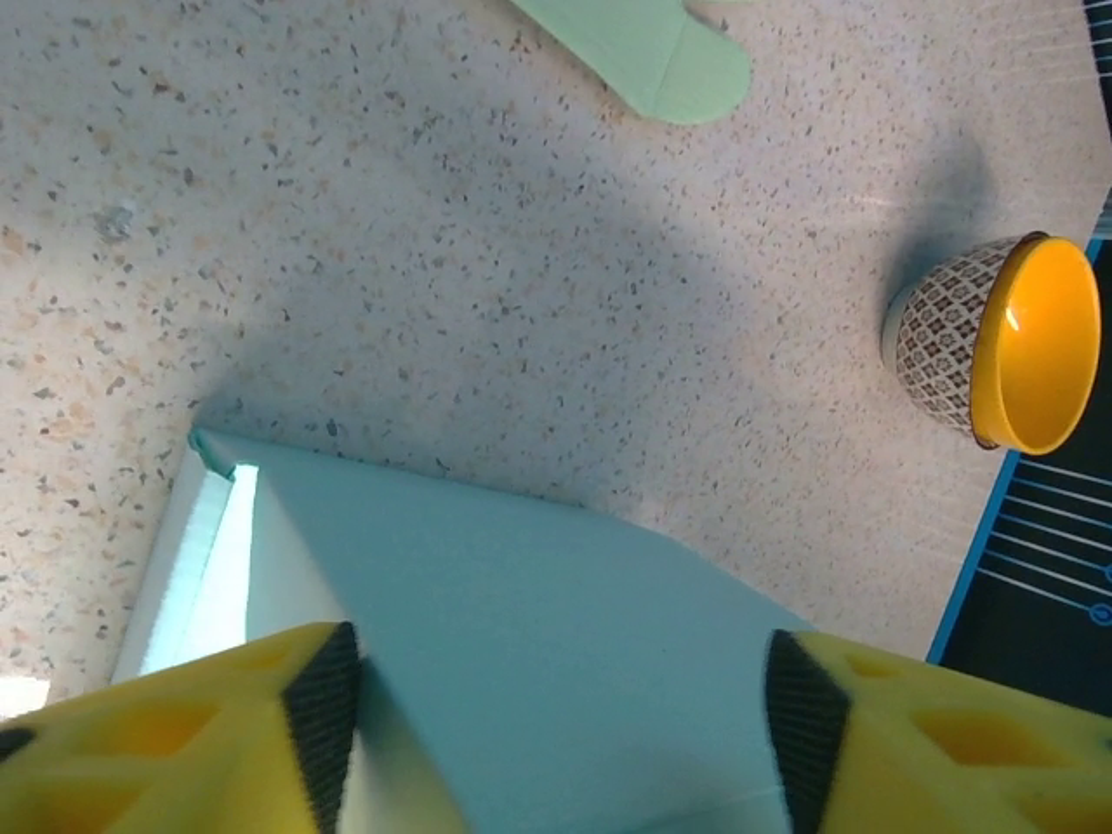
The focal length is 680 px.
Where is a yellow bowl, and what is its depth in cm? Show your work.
Pixel: (1036, 351)
Endpoints: (1013, 448), (1065, 240)
Span in pixels = sqrt((1065 - 1013)**2 + (448 - 240)**2) = 214 px
True span ~ 11.1 cm
Distance from the camera = focal length * true span / span in pixels = 680 * 11.1 / 214 = 35.3 cm
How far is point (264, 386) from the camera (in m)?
0.18
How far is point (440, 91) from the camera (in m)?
0.19
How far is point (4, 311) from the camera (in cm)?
14.2
